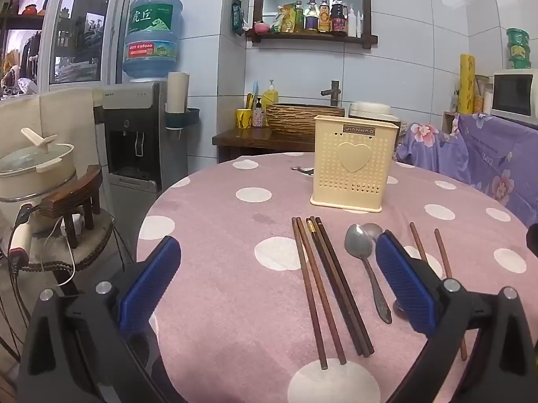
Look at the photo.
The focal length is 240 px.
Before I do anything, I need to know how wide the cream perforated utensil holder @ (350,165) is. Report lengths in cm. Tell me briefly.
Looks like 12.9 centimeters.
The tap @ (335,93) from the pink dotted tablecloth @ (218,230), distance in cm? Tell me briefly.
114.7 centimeters or so.
